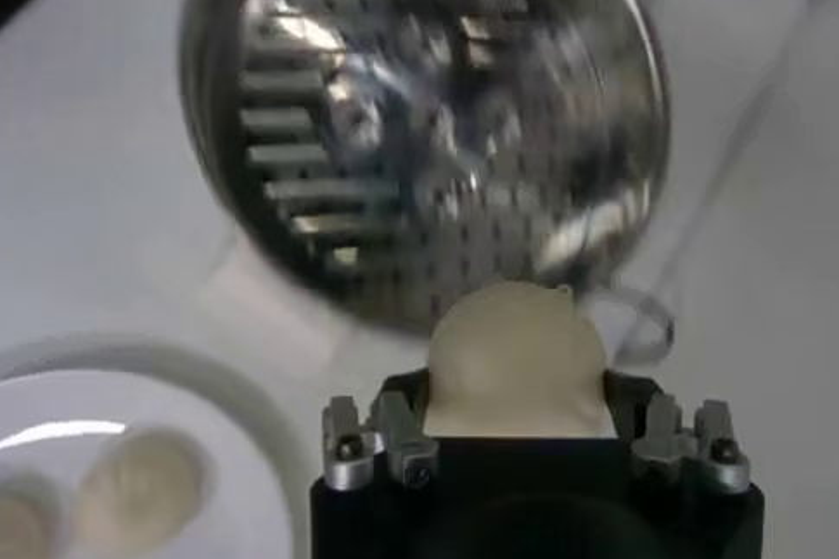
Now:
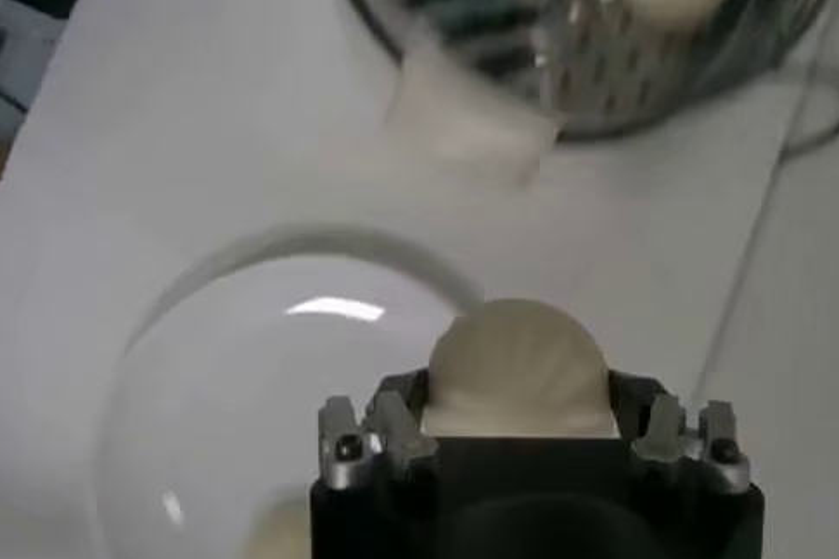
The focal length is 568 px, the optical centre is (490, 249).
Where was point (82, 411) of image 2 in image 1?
out of view
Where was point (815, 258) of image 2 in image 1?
hidden
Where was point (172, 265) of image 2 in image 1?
out of view
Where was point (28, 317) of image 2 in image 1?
out of view
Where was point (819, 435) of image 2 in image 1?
out of view
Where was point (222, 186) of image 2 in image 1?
[68, 277]
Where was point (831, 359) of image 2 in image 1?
out of view
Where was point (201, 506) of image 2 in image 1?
out of view
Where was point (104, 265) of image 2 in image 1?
out of view
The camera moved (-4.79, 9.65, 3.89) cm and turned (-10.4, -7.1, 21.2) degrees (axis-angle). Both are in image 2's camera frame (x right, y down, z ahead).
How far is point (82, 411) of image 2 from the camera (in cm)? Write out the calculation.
Match in image 1: out of view, so can't triangulate
Depth by eye ≈ 42.3 cm
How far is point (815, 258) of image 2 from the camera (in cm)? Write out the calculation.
Match in image 1: hidden, so can't triangulate
Depth by eye ≈ 53.1 cm
